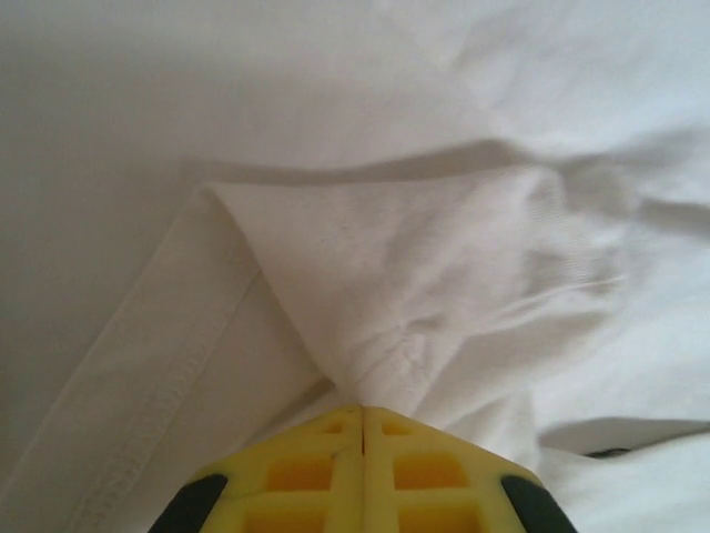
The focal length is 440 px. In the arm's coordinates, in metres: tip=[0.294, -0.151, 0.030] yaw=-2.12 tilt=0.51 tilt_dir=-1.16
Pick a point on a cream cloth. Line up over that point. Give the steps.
Cream cloth: at (388, 267)
Spot straight below the gripper: (338, 402)
Gap right in the picture ~ 0.013 m
Gap up in the picture ~ 0.035 m
Picture right, in the arm's axes = (cos(yaw), sin(yaw)) = (cos(-2.12), sin(-2.12)) = (-0.522, -0.853)
Picture up, in the arm's axes = (-sin(yaw), cos(yaw)) = (0.853, -0.522)
Move = gap right * picture right + gap up * picture up = 0.013 * (-0.522, -0.853) + 0.035 * (0.853, -0.522) = (0.023, -0.029) m
Target = tip + move = (0.294, -0.151) + (0.023, -0.029) = (0.317, -0.180) m
Distance to move = sqrt(0.023**2 + (-0.029)**2) = 0.037 m
Already lined up (within 0.02 m)? 0.037 >= 0.02, so no
